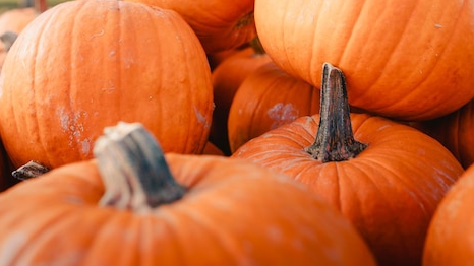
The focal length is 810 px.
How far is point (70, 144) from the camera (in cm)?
98.6
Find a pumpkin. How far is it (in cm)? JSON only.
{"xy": [102, 79], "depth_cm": 98.0}
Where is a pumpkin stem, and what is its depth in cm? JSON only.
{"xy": [335, 121], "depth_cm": 94.0}
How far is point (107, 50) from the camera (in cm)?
99.1
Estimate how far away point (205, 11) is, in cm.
116.4
